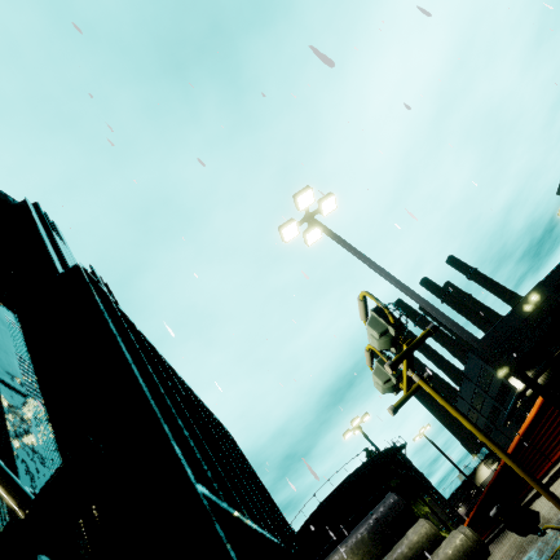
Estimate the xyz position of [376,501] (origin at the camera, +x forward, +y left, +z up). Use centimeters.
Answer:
(4379, -1013, -2232)

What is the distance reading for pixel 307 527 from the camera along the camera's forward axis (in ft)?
147

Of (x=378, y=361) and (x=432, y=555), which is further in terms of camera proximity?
(x=432, y=555)

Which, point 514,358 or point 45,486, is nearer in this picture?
point 45,486

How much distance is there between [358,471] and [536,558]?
45.8m

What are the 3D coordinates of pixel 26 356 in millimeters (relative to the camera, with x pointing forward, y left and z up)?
(11043, 6363, -1854)

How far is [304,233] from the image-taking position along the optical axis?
15.0 m

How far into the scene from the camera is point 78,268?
0.91 m

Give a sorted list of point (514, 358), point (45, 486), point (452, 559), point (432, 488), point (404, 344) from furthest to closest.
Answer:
point (514, 358) > point (432, 488) > point (452, 559) > point (404, 344) > point (45, 486)

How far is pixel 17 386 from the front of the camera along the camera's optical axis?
354 inches

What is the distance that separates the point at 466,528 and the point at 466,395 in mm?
64415

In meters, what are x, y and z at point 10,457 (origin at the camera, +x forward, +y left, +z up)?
(7.27, 4.35, -2.84)

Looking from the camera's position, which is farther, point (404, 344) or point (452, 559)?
point (452, 559)

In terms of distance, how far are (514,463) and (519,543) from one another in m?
5.86

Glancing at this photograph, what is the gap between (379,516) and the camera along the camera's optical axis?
17136 millimetres

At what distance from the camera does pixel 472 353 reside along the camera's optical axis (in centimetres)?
5951

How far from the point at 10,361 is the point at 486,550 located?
1313cm

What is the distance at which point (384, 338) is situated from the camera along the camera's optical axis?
2749 mm

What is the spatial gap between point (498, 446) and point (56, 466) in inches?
353

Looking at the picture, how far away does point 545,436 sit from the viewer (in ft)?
35.8

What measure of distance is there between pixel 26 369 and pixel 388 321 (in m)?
10.5

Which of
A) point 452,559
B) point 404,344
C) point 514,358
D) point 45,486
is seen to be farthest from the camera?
point 514,358

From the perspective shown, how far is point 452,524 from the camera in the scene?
43427mm
